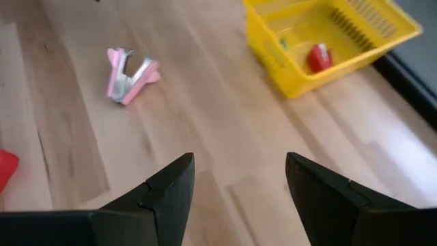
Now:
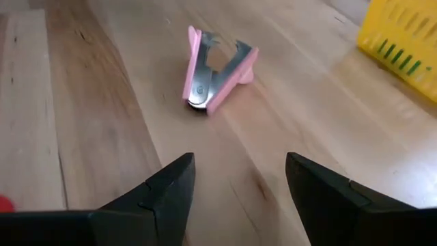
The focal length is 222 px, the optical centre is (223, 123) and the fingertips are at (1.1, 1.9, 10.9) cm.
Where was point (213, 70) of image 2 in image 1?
[127, 76]
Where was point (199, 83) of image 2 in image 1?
[117, 86]
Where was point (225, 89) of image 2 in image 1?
[135, 88]
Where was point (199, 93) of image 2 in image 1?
[118, 92]
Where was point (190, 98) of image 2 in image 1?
[112, 95]
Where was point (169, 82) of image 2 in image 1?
[103, 82]
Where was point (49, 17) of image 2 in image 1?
[20, 31]
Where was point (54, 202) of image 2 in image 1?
[39, 165]
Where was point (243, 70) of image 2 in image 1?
[148, 74]
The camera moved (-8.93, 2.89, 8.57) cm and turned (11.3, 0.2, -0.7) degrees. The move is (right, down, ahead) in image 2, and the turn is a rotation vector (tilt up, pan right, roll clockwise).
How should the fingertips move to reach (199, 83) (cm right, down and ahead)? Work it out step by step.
Same point in image 1: (117, 86)
Lens distortion: small
Corrected for the turn = (117, 86) rotated by (-11.3, -0.2, 0.7) degrees = (118, 129)
Disparity in x = 118 − 199 = -81 px
Pixels from centre = 118 − 223 = -105 px
Depth = (focal length × move right − pixels from centre × move ahead) ÷ disparity = (222 × (-8.93) − (-105) × 8.57) ÷ (-81) = (-1982.46 − (-899.85)) ÷ (-81) = -1082.61 ÷ (-81) = 13.4 cm
Right of the camera = (x − centre x) × depth ÷ focal length = (199 − 223) × 13.4 ÷ 222 = -1.4 cm
Down from the camera = (y − centre y) × depth ÷ focal length = (83 − 123) × 13.4 ÷ 222 = -2.4 cm
Offset = (right, down, depth) − fingertips = (-1.4, -2.4, 13.4) − (1.1, 1.9, 10.9) = (-2.5, -4.3, 2.5) cm
If I closed now, would that point be between the fingertips? no
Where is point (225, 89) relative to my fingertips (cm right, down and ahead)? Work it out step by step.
Same point in image 1: (135, 88)
Lens distortion: small
Corrected for the turn = (135, 88) rotated by (-11.3, -0.2, 0.7) degrees = (135, 131)
Disparity in x = 135 − 225 = -90 px
Pixels from centre = 135 − 223 = -88 px
Depth = (focal length × move right − pixels from centre × move ahead) ÷ disparity = (222 × (-8.93) − (-88) × 8.57) ÷ (-90) = (-1982.46 − (-754.16)) ÷ (-90) = -1228.3 ÷ (-90) = 13.6 cm
Right of the camera = (x − centre x) × depth ÷ focal length = (225 − 223) × 13.6 ÷ 222 = 0.1 cm
Down from the camera = (y − centre y) × depth ÷ focal length = (89 − 123) × 13.6 ÷ 222 = -2.1 cm
Offset = (right, down, depth) − fingertips = (0.1, -2.1, 13.6) − (1.1, 1.9, 10.9) = (-1.0, -4.0, 2.7) cm
If I closed now, would that point be between the fingertips? no
